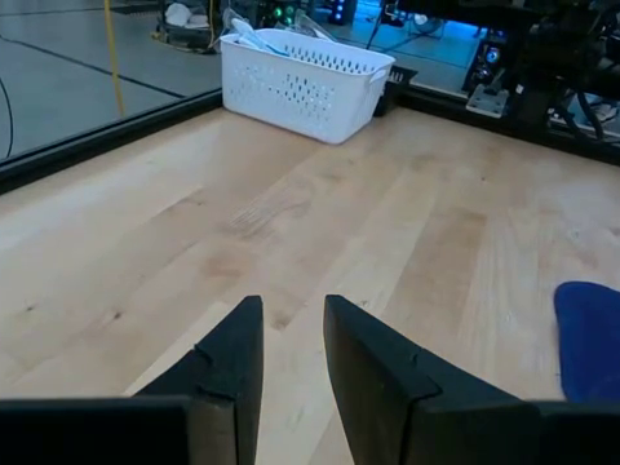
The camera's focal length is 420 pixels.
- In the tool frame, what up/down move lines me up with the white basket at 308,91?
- Go 4.9 cm up.
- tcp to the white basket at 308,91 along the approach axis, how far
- 40.4 cm along the approach axis.
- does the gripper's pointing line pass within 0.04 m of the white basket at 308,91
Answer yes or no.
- no
